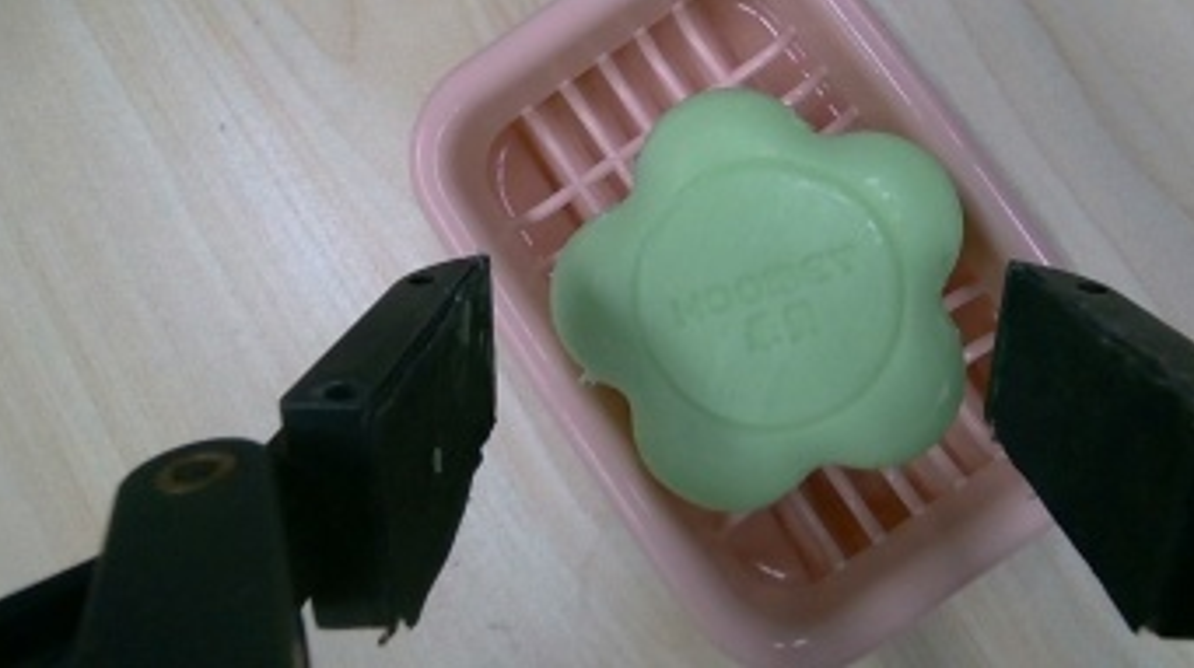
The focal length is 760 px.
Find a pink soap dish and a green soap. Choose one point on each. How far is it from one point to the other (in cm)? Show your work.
Pink soap dish: at (723, 8), depth ≈ 14.2 cm
Green soap: at (747, 285), depth ≈ 10.8 cm
Gap across the image ≈ 5.0 cm
Depth gap = 14.2 - 10.8 = 3.4 cm
Total distance = sqrt(gap across the image^2 + depth gap^2) = sqrt(5.0^2 + 3.4^2) = 6.0 cm
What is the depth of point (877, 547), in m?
0.132
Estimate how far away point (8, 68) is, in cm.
17.8
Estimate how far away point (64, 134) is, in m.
0.175
